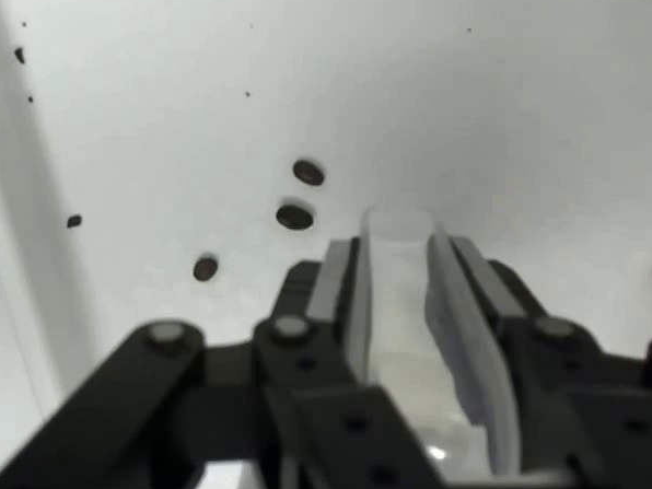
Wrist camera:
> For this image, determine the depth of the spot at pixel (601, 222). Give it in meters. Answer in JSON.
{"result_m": 0.284}
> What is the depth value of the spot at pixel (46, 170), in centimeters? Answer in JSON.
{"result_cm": 30.2}
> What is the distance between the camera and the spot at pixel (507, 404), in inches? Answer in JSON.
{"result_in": 5.0}
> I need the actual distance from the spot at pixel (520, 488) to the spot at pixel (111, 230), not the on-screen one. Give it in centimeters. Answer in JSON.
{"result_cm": 23.8}
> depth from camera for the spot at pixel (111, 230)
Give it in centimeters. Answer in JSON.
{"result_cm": 30.9}
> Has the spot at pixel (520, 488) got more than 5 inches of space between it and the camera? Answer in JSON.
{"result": false}
